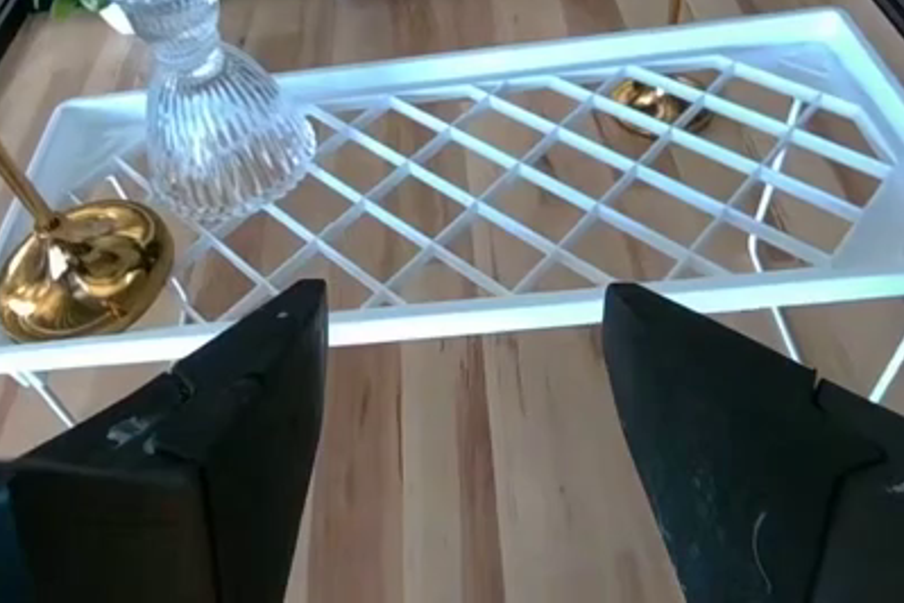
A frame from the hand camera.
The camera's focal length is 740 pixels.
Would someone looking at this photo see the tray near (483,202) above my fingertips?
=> Yes.
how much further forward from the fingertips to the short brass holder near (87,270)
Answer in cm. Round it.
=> 14 cm.
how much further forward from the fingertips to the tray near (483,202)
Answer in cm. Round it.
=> 18 cm.
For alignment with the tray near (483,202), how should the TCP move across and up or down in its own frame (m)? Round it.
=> 0.02 m to the right, 0.05 m down.
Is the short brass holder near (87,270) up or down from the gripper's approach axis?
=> Down.
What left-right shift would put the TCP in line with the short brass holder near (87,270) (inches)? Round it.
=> 5 in to the left.
